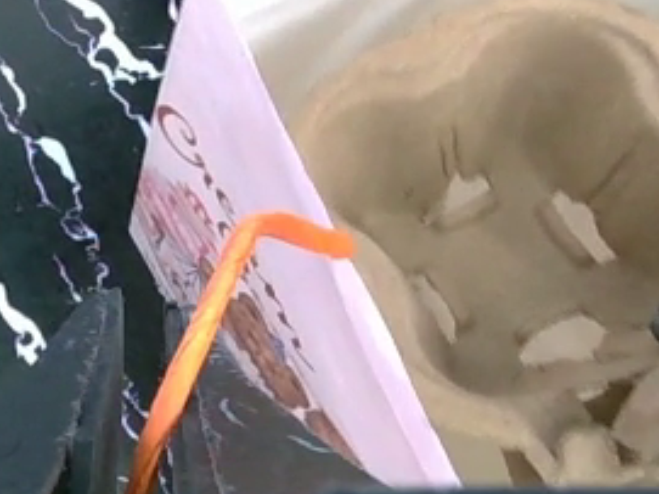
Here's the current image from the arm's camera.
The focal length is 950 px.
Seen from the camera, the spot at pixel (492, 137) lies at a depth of 0.260 m.
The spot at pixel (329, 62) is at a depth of 0.230 m.
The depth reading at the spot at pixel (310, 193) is 0.190 m.
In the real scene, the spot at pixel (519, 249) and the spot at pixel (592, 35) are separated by 0.057 m, point to point.
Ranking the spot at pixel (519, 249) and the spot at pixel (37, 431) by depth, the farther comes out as the spot at pixel (519, 249).
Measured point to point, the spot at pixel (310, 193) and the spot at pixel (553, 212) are 0.095 m apart.
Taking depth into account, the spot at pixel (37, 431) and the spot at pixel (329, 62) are 0.157 m apart.
